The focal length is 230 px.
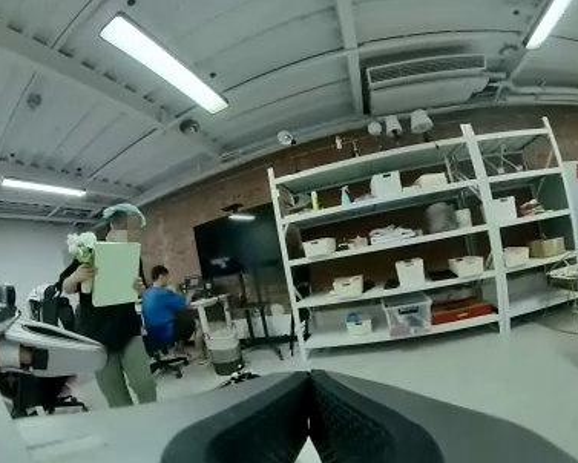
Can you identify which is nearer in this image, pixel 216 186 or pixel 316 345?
pixel 316 345

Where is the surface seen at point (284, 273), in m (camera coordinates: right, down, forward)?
(-0.064, 0.544, 2.972)

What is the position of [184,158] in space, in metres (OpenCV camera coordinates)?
(-1.652, -1.168, 3.528)

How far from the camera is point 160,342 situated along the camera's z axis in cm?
226.9

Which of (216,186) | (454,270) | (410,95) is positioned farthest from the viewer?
(216,186)

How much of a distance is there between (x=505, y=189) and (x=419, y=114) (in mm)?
1387

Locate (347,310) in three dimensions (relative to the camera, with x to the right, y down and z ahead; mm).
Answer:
(699, 951, 2635)

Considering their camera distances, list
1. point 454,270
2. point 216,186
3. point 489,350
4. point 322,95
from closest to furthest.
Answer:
point 489,350 → point 454,270 → point 322,95 → point 216,186

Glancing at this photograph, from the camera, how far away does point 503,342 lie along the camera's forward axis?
53.82 inches

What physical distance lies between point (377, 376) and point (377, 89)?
2778 millimetres

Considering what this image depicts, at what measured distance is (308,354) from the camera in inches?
88.84

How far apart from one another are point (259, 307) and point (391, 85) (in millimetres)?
2844

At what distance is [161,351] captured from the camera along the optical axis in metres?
2.489

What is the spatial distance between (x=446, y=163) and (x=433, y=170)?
0.456 meters

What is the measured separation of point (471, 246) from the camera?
2151mm

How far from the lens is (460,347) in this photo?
1571 millimetres

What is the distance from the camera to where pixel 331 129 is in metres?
2.841

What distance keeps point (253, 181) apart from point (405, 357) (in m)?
2.807

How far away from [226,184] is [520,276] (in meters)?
4.060

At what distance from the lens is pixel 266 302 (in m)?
2.653

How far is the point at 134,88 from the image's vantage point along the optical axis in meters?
1.953
